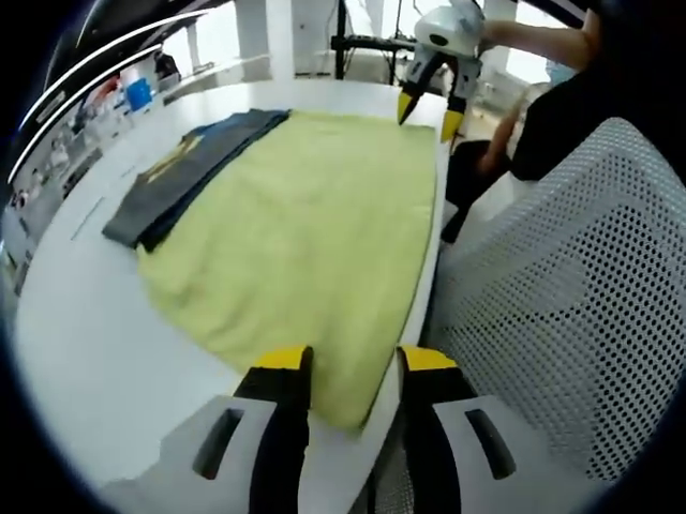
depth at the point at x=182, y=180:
8.4in
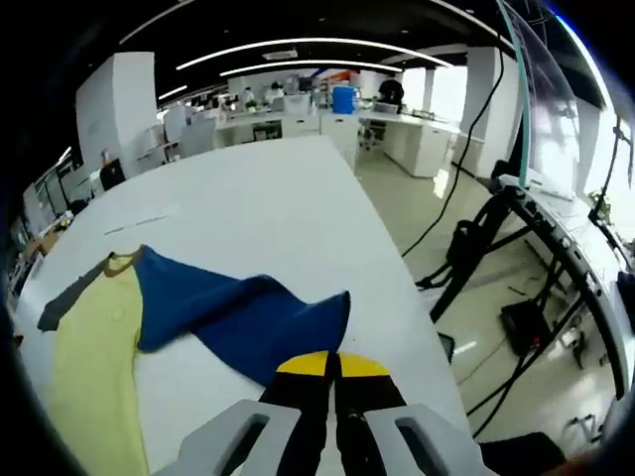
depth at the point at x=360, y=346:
7.5in
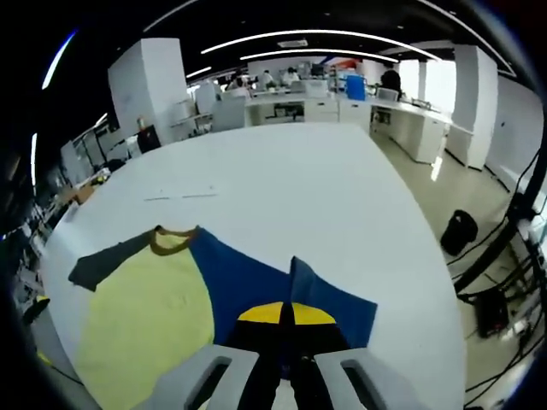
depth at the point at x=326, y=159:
19.2in
